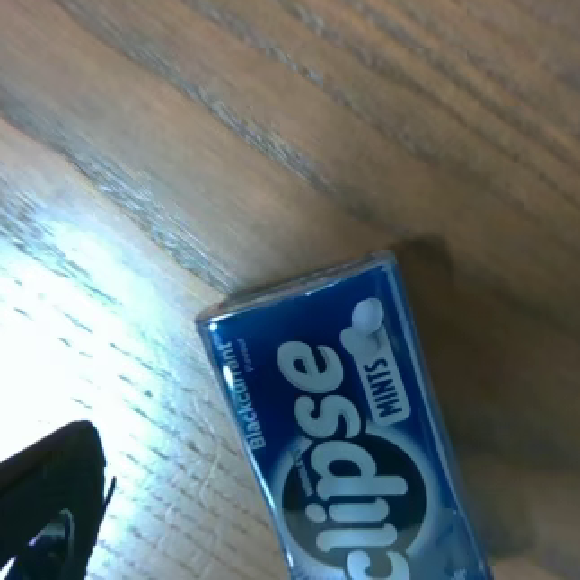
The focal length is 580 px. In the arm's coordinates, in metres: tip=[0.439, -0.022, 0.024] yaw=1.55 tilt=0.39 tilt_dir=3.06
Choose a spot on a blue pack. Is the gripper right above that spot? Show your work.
Blue pack: pixel (309, 340)
Going straight down, the gripper lands at: (344, 441)
Offset right in the picture ≈ -0.006 m
Offset up in the picture ≈ 0.019 m
Picture right, in the arm's axes = (cos(yaw), sin(yaw)) = (cos(1.55), sin(1.55)) = (0.021, 1.000)
Picture up, in the arm's axes = (-sin(yaw), cos(yaw)) = (-1.000, 0.021)
Move = offset right × picture right + offset up × picture up = -0.006 × (0.021, 1.000) + 0.019 × (-1.000, 0.021) = (-0.019, -0.006) m
Target = tip + move = (0.439, -0.022) + (-0.019, -0.006) = (0.420, -0.028) m
Distance to move = √((-0.019)² + (-0.006)²) = 0.01992 m
Lined up (within 0.02 m)? 0.01992 < 0.02, so yes
